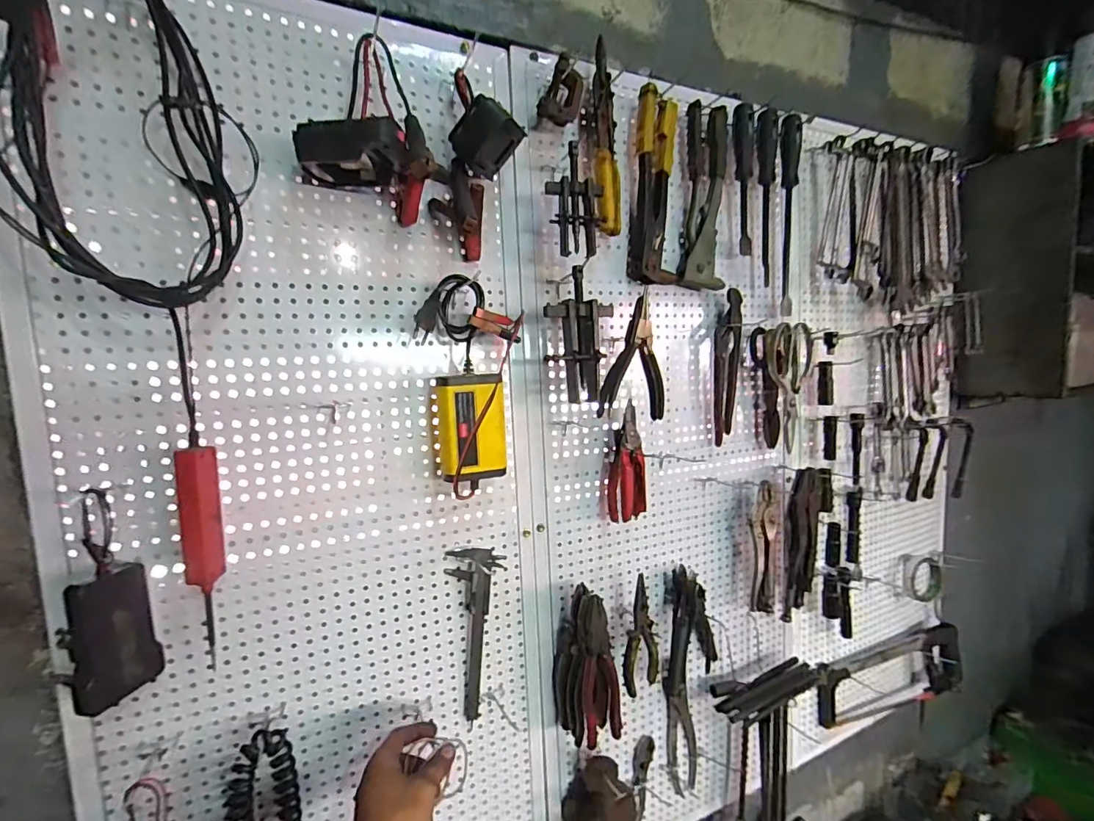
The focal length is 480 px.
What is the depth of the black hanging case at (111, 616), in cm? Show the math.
Edge pixels: (82, 492), (129, 695)
True span parallel to the image plane ~ 19.2 cm
Span in the image = sqrt((129 - 82)**2 + (695 - 492)**2) = 208 px
Depth = focal length * true span / span in the image = 480 * 19.2 / 208 = 44.3 cm
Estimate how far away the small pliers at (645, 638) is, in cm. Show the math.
Edge pixels: (636, 580), (636, 695)
True span parallel to the image plane ~ 16.3 cm
Span in the image = 695 - 580 = 115 px
Depth = focal length * true span / span in the image = 480 * 16.3 / 115 = 68.0 cm
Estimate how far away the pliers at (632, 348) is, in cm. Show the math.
Edge pixels: (647, 289), (599, 417)
True span parallel to the image plane ~ 17.9 cm
Span in the image = sqrt((647 - 599)**2 + (417 - 289)**2) = 137 px
Depth = focal length * true span / span in the image = 480 * 17.9 / 137 = 62.7 cm
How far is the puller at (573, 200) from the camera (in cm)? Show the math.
Edge pixels: (568, 141), (594, 255)
True span parallel to the image plane ~ 14.0 cm
Span in the image = sqrt((594 - 568)**2 + (255 - 141)**2) = 117 px
Depth = focal length * true span / span in the image = 480 * 14.0 / 117 = 57.4 cm
